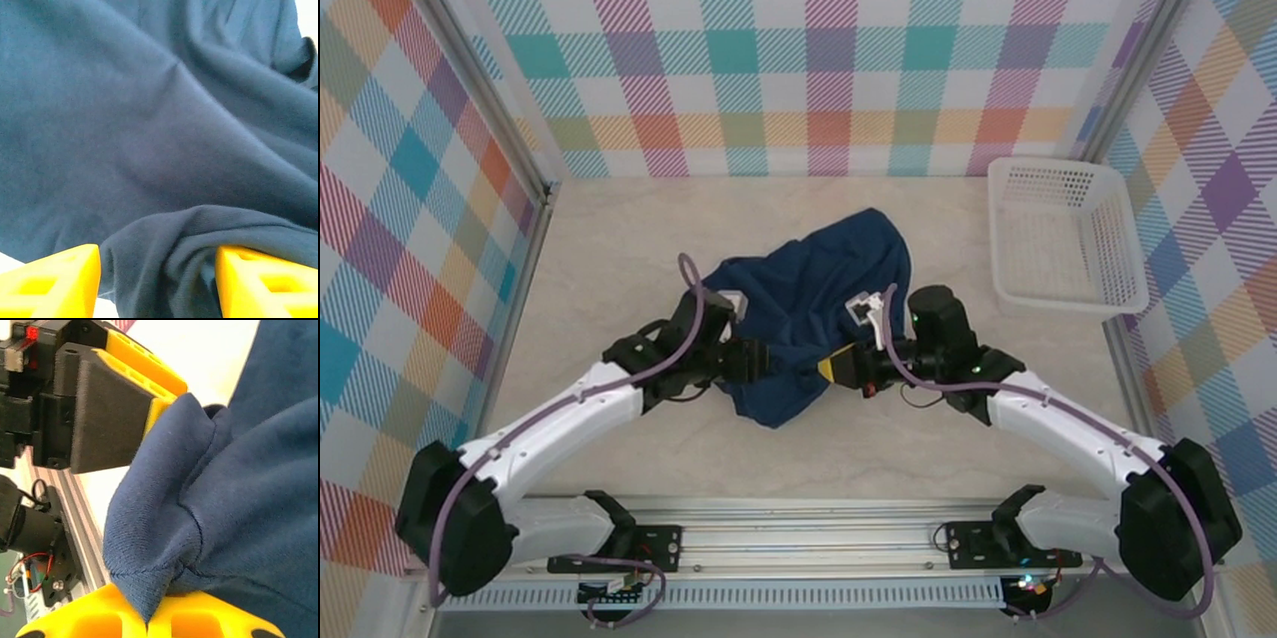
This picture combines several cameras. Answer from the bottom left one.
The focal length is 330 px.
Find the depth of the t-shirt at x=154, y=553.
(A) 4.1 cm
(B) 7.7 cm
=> B
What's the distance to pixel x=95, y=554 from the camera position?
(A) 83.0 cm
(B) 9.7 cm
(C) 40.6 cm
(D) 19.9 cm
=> C
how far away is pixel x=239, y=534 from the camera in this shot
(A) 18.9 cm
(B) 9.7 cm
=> B
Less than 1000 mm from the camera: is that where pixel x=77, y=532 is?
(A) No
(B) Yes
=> B
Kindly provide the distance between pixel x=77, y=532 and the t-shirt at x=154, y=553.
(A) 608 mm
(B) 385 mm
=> B
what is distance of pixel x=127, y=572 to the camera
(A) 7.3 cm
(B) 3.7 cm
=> A
